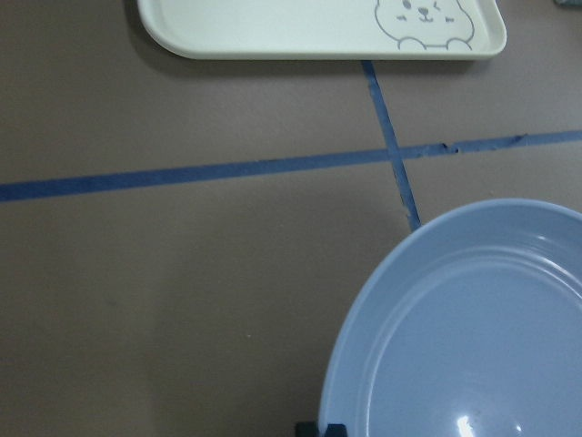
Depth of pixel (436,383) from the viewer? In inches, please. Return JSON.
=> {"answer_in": 7.8}
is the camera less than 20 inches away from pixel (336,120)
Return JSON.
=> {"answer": true}
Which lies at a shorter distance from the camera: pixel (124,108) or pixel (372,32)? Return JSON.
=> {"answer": "pixel (124,108)"}
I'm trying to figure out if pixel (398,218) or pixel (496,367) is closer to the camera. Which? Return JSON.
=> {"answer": "pixel (496,367)"}
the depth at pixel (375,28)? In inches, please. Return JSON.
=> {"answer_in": 13.1}
